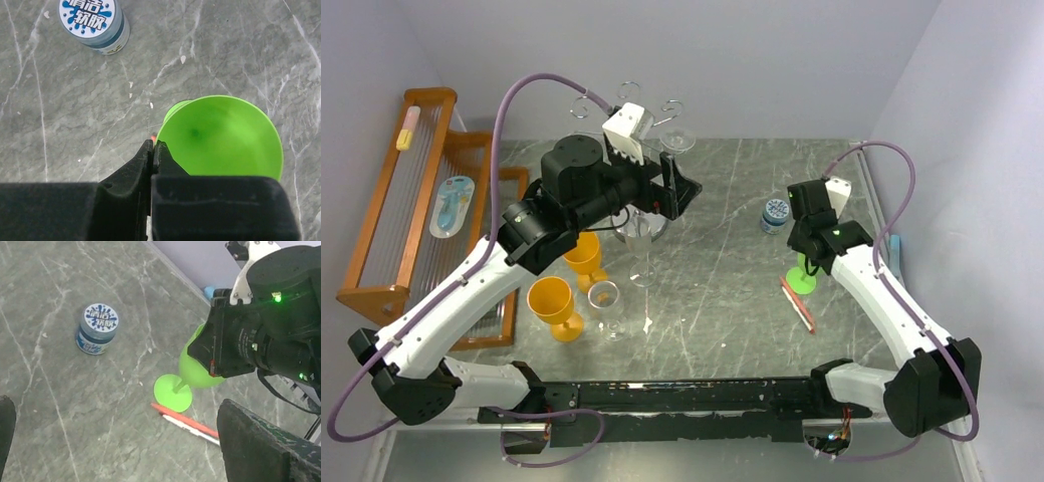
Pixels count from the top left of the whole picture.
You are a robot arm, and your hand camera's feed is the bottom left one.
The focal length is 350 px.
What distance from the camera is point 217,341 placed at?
0.40 meters

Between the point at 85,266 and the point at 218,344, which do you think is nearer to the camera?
the point at 218,344

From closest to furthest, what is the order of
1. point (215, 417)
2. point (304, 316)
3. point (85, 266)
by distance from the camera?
point (304, 316) → point (215, 417) → point (85, 266)

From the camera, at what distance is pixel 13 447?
0.49m

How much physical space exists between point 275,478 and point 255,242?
0.34 meters

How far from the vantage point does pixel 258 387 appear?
0.73 m

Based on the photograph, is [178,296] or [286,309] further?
[178,296]

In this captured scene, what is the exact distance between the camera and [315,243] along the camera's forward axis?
0.63 m

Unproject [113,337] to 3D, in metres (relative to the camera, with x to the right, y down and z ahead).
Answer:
(-0.081, -0.041, 0.599)

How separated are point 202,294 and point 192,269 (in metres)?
0.08

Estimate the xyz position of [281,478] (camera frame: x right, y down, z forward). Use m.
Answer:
(0.029, 0.029, 0.089)

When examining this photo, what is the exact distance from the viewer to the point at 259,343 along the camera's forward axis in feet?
1.18

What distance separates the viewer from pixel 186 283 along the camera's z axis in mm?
798

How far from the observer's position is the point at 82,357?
23.92 inches

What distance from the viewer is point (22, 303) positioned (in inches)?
24.20

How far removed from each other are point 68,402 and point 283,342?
1.171 feet

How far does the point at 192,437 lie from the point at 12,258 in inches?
18.64
